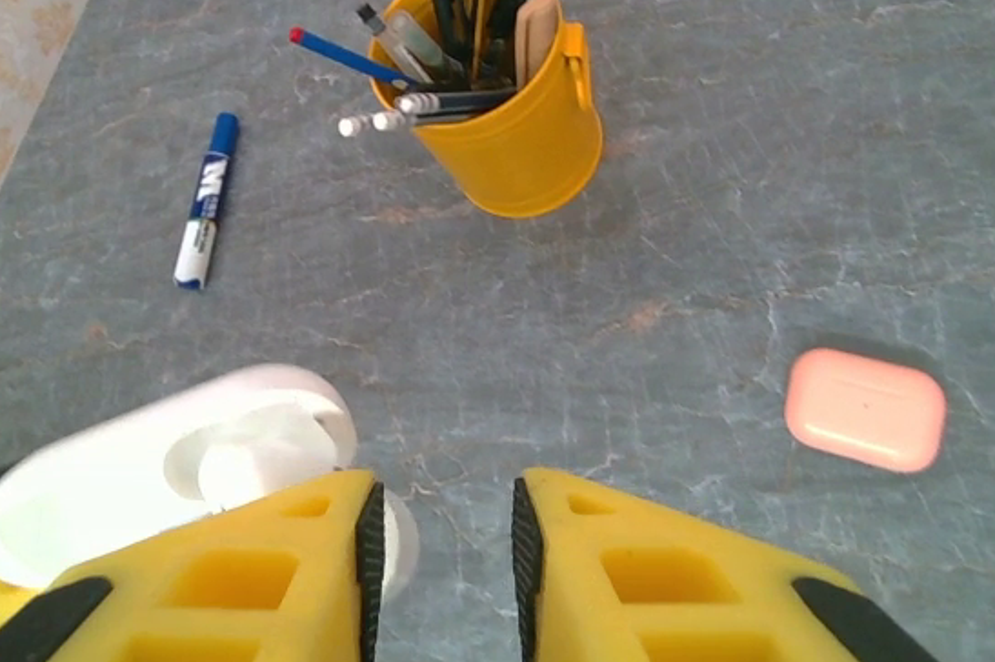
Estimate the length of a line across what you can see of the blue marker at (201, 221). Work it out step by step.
Actual size ≈ 12.9 cm
Opposite edges: (188, 287), (225, 113)
Apparent size = sqrt((225 - 188)^2 + (287 - 113)^2) = 178 px
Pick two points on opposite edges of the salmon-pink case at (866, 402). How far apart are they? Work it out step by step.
Actual size ≈ 4.2 cm
Opposite edges: (853, 457), (877, 361)
Apparent size = sqrt((877 - 853)^2 + (457 - 361)^2) = 99 px
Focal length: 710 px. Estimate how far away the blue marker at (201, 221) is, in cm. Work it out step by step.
Depth = focal length * actual size / apparent size = 710 * 12.9 / 178 = 51.5 cm
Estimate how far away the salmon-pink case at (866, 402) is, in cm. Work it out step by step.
Depth = focal length * actual size / apparent size = 710 * 4.2 / 99 = 30.1 cm
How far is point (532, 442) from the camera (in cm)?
36.8
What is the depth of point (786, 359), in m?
0.338
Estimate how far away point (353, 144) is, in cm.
47.8
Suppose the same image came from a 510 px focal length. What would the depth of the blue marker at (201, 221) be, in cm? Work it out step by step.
Depth = focal length * actual size / apparent size = 510 * 12.9 / 178 = 37.0 cm
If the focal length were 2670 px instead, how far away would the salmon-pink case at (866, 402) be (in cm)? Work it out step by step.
Depth = focal length * actual size / apparent size = 2670 * 4.2 / 99 = 113.3 cm
